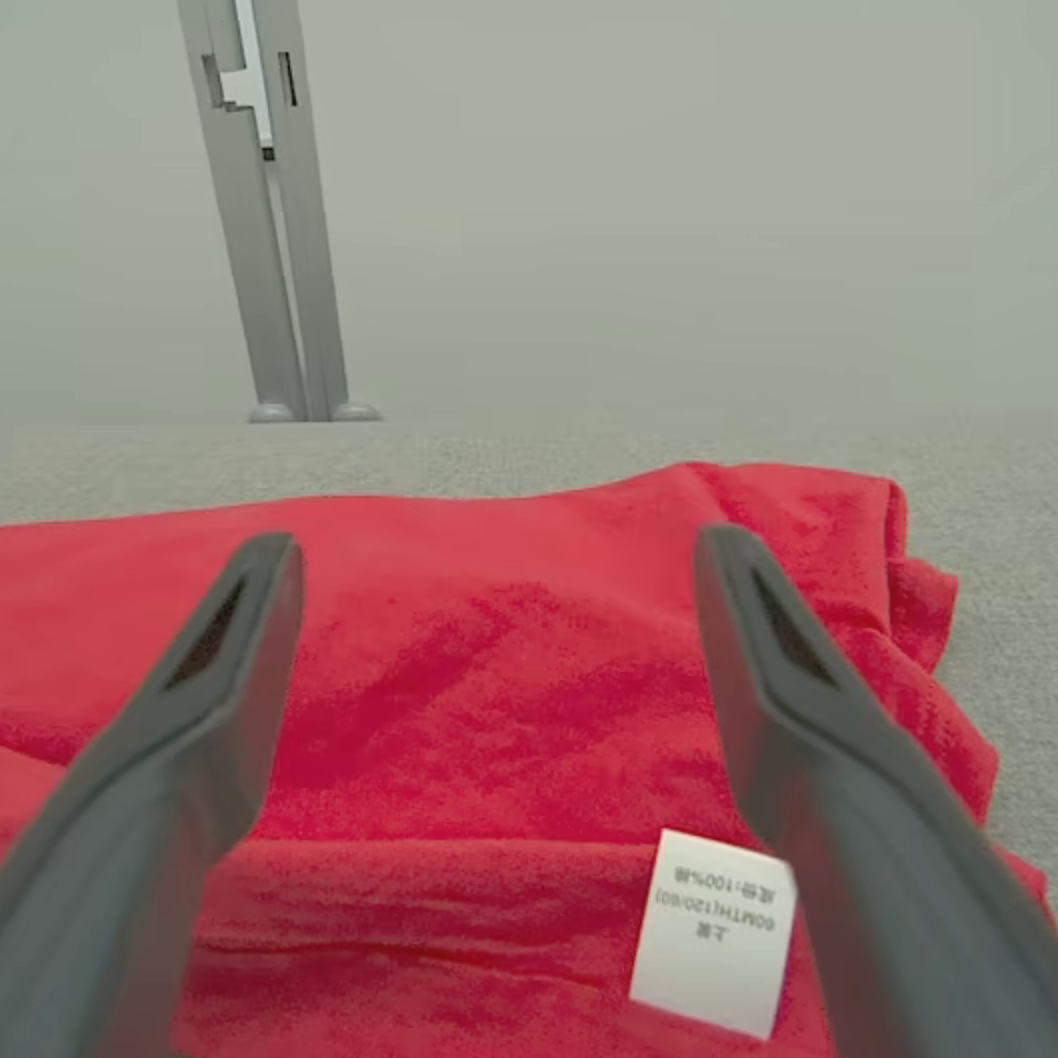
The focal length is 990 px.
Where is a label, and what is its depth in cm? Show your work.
Position in the image: (715, 935)
Edges: (698, 1019), (734, 847)
Span in pixels = sqrt((734 - 698)**2 + (1019 - 847)**2) = 176 px
Real span ~ 3.3 cm
Depth = focal length * real span / span in pixels = 990 * 3.3 / 176 = 18.6 cm
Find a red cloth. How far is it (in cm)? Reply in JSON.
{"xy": [465, 705], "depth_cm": 23.7}
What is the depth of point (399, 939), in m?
0.20
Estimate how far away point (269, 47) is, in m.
0.68
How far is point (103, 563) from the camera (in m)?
0.29
